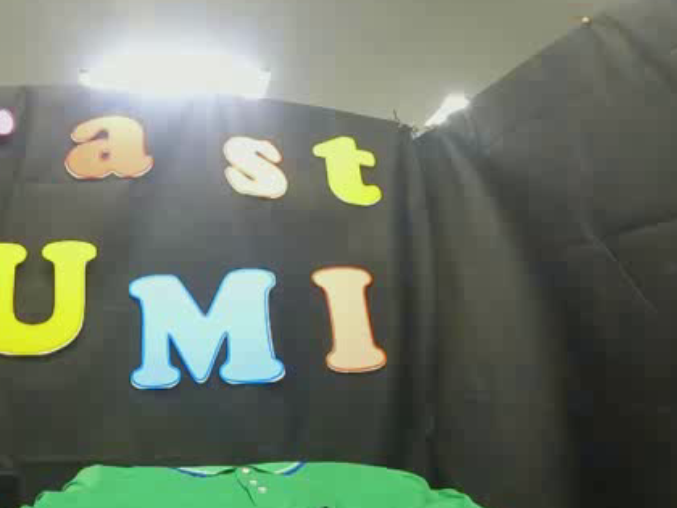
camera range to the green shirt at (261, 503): 418 millimeters
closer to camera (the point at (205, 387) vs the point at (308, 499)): the point at (308, 499)
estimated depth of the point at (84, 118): 1310 millimeters
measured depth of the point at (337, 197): 1448 millimeters
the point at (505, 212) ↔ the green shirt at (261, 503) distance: 1090 millimeters
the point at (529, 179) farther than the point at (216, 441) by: 195 millimeters
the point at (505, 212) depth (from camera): 1308 millimeters
